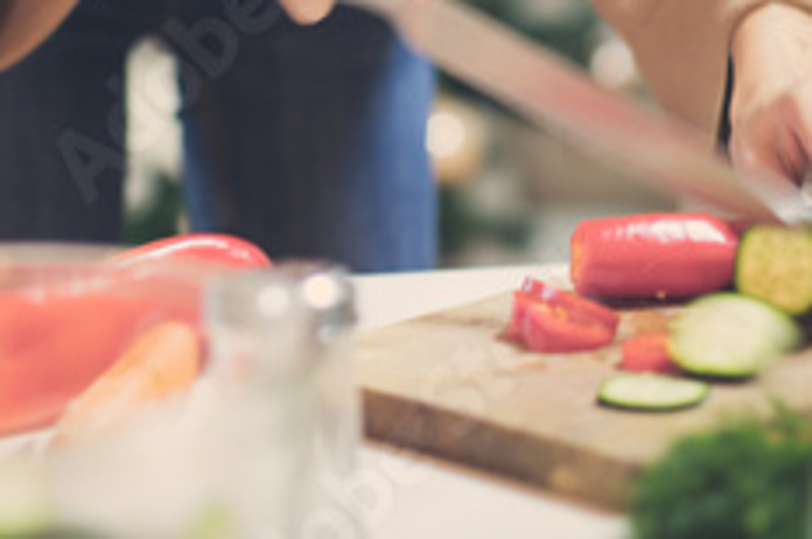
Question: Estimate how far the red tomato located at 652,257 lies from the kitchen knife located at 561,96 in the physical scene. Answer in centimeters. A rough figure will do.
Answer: 7 centimeters.

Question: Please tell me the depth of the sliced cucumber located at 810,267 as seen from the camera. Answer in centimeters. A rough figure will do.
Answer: 68 centimeters.

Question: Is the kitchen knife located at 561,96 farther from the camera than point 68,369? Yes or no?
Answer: Yes.

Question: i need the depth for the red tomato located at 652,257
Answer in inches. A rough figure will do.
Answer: 28 inches.

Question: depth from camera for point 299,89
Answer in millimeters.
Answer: 920 millimeters.

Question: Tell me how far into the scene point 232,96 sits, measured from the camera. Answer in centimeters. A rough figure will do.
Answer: 93 centimeters.

